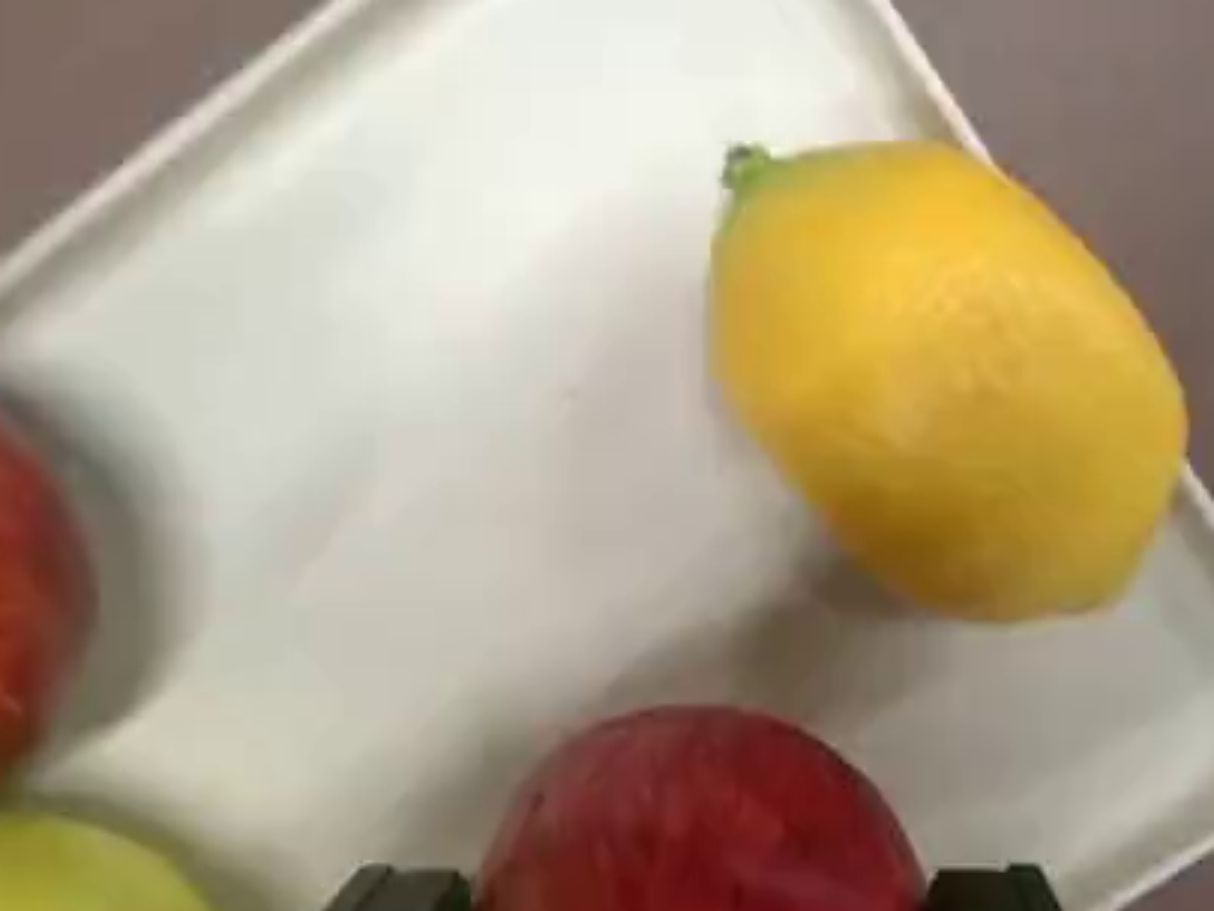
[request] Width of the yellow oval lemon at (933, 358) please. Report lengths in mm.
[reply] The yellow oval lemon at (933, 358) measures 55 mm across.
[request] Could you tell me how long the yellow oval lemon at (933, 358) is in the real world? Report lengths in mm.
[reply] The span of the yellow oval lemon at (933, 358) along its longest direction is 87 mm.
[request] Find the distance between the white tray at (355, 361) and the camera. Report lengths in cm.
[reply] Along the camera's viewing axis, the white tray at (355, 361) is 21.7 cm out.
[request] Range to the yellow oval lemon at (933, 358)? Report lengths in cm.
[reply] The yellow oval lemon at (933, 358) appears at a camera distance of 16.1 cm.
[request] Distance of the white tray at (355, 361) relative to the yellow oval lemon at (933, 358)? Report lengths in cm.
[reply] The estimated distance from the white tray at (355, 361) to the yellow oval lemon at (933, 358) is 11.6 cm.
